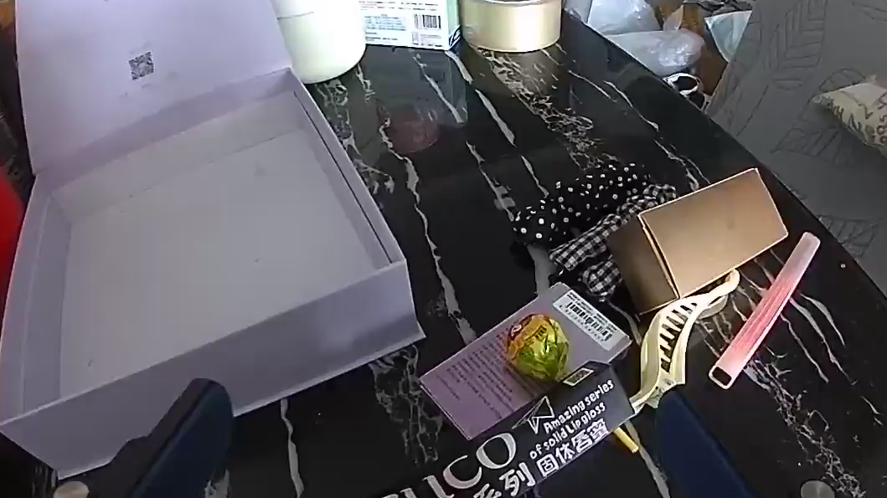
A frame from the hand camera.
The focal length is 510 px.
Along the camera's depth axis, is the white cardboard gift box located at column 206, row 233 farther or closer than the yellow-green foil-wrapped ball? farther
Hey, in this wrist-cam shot, is the yellow-green foil-wrapped ball down or up from the white cardboard gift box located at column 206, row 233? down
With the white cardboard gift box located at column 206, row 233 as reference, answer right or left: where is the yellow-green foil-wrapped ball in the image? right
Is the yellow-green foil-wrapped ball less than 38 mm wide? Write 1 for yes and 0 for no. 1
